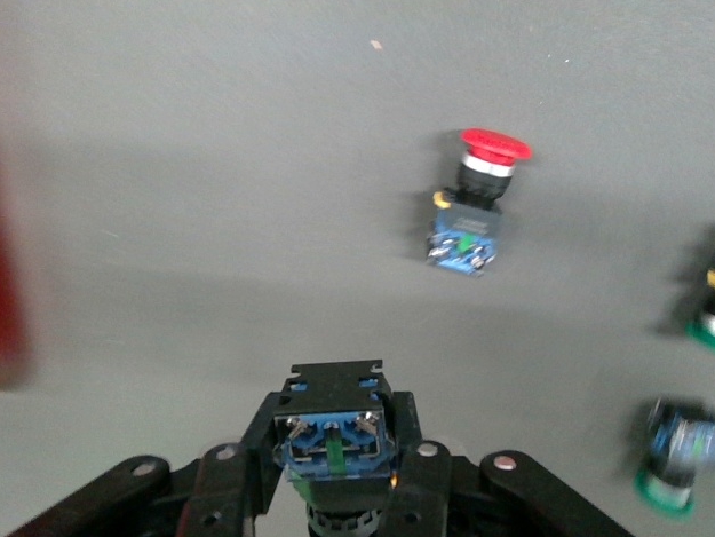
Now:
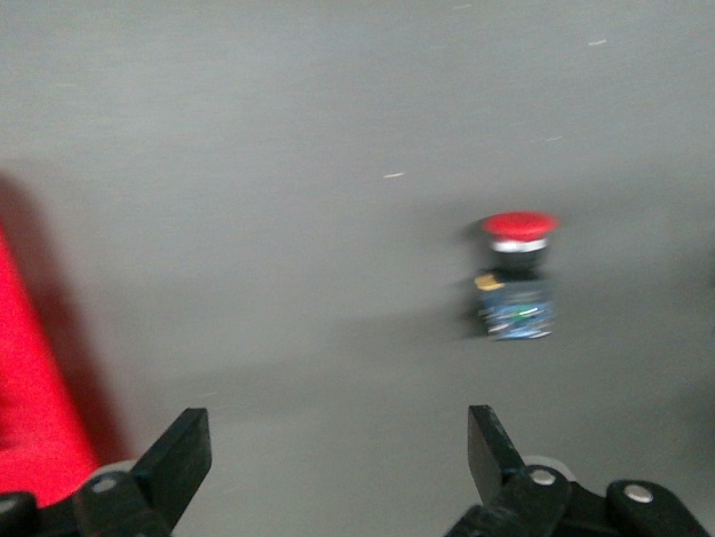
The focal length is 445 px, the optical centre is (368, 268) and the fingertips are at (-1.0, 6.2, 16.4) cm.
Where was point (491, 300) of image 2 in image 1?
[441, 219]
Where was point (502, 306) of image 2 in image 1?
[450, 228]
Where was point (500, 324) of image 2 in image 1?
[442, 248]
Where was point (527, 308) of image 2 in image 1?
[471, 239]
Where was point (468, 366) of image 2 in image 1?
[396, 287]
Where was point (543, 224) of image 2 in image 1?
[515, 150]
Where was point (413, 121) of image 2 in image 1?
out of view
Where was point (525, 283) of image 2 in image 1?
[478, 211]
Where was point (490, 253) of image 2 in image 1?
[456, 170]
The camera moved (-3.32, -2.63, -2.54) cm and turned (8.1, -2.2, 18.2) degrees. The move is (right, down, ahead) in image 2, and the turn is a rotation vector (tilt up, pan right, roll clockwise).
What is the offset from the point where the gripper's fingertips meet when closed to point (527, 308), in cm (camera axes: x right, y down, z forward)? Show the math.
In image 1: (471, 239)
Lens distortion: small
Without the rotation = (471, 239) rotated by (-8.1, 2.2, -18.2) degrees = (484, 267)
Shift in x = 484 - 527 = -43 px
Pixels from centre = 484 - 368 = 116 px
Depth = (focal length × move right - pixels from centre × move ahead) / shift = (445 × (-3.32) - 116 × (-2.54)) / (-43) = (-1477.4 - (-294.64)) / (-43) = -1182.76 / (-43) = 27.5 cm
Right of the camera = (x - centre x) × depth / focal length = (527 - 368) × 27.5 / 445 = 9.8 cm
Down from the camera = (y - centre y) × depth / focal length = (308 - 268) × 27.5 / 445 = 2.5 cm
Offset = (right, down, depth) - fingertips = (9.8, 2.5, 27.5) - (-1.0, 6.2, 16.4) = (10.8, -3.7, 11.1) cm
Would closing now pinch that exact spot? no
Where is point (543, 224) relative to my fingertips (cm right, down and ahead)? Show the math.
In image 1: (515, 150)
Lens distortion: small
Without the rotation = (515, 150) rotated by (-8.1, 2.2, -18.2) degrees = (495, 172)
Shift in y = 172 - 224 = -52 px
Pixels from centre = 172 - 268 = -96 px
Depth = (focal length × move down - pixels from centre × move ahead) / shift = (445 × (-2.63) - (-96) × (-2.54)) / (-52) = (-1170.35 - 243.84) / (-52) = -1414.19 / (-52) = 27.2 cm
Right of the camera = (x - centre x) × depth / focal length = (543 - 368) × 27.2 / 445 = 10.7 cm
Down from the camera = (y - centre y) × depth / focal length = (224 - 268) × 27.2 / 445 = -2.7 cm
Offset = (right, down, depth) - fingertips = (10.7, -2.7, 27.2) - (-1.0, 6.2, 16.4) = (11.7, -8.9, 10.8) cm
Would closing now pinch that exact spot? no
